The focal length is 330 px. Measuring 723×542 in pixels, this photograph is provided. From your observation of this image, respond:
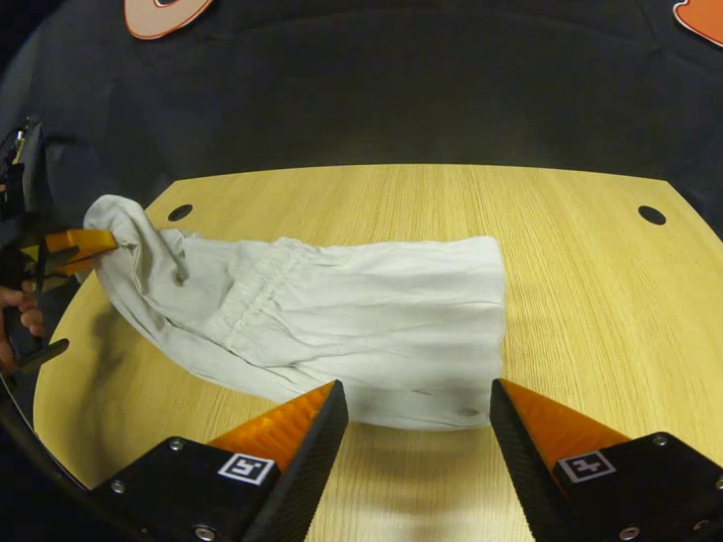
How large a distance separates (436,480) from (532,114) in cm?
54.5

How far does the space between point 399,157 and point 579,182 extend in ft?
1.11

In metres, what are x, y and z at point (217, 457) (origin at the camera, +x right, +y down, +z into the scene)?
(-0.049, 0.067, 0.077)

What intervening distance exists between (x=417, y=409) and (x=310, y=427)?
0.15 metres

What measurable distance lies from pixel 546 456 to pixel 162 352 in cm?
40.4

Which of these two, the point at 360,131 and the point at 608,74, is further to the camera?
the point at 360,131

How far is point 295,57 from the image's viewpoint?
1.245 feet

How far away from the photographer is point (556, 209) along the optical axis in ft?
1.35

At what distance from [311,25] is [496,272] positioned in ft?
1.50

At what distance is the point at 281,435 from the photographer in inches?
4.16

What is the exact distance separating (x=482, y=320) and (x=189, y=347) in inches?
12.48

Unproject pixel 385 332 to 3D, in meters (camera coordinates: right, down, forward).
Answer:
(0.020, 0.061, 0.272)

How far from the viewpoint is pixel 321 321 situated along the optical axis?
29.2 cm

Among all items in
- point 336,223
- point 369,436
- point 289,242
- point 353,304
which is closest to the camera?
point 369,436

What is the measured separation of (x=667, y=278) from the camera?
27.5cm

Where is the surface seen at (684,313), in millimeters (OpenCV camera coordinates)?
(387, 71, 234)

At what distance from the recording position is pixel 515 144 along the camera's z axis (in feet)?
1.47

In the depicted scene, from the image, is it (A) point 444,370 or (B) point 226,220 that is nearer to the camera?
(A) point 444,370

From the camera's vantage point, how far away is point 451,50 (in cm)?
32.8

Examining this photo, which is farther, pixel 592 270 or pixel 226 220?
pixel 226 220

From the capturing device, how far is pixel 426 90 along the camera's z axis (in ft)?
1.30

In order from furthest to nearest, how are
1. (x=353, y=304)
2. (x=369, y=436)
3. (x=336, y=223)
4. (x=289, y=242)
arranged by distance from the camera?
(x=336, y=223) → (x=289, y=242) → (x=353, y=304) → (x=369, y=436)

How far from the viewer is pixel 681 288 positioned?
25.8 centimetres
